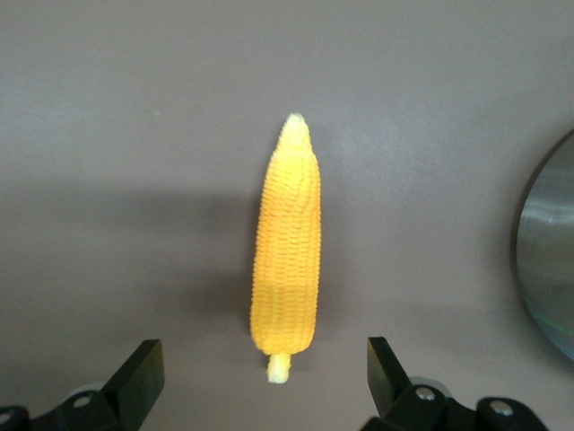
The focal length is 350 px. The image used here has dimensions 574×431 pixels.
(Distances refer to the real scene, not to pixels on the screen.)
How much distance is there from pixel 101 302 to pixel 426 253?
264 millimetres

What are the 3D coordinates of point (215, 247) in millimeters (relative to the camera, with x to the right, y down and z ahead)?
(-58, 24, 274)

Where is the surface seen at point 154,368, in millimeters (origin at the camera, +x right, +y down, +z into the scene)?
(-55, 61, 140)

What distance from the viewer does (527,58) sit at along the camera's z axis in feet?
0.838

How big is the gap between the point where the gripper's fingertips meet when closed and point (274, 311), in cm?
7.4

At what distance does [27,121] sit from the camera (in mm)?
264

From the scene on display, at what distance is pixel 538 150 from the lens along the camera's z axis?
26.3cm

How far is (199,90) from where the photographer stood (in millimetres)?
260

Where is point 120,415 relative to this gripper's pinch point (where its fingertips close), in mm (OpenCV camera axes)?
(-44, 5, -52)

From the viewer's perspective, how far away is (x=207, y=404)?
0.290 metres

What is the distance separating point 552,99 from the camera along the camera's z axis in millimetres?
258

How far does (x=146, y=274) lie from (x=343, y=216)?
0.163m

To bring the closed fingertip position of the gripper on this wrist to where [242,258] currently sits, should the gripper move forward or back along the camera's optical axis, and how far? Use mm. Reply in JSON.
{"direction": "forward", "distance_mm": 111}

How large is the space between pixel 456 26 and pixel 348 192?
0.475 feet

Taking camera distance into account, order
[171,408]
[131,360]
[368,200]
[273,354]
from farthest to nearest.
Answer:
[171,408] > [368,200] > [273,354] > [131,360]

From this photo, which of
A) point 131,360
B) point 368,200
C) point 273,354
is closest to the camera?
point 131,360

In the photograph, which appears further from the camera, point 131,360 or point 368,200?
point 368,200

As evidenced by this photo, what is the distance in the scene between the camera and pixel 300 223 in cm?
23.4

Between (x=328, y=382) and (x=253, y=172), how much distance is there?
183mm

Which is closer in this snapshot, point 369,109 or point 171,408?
point 369,109

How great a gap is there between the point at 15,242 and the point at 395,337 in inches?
12.40

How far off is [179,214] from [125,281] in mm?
72

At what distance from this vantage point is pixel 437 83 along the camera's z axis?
10.16 inches

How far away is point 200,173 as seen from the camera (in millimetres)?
268

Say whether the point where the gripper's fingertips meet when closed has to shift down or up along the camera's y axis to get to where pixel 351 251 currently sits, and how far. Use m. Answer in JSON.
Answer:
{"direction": "up", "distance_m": 0.032}

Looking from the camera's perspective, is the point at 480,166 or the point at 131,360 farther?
the point at 480,166

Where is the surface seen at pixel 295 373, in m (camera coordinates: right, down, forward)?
(0.005, 0.130, 0.286)
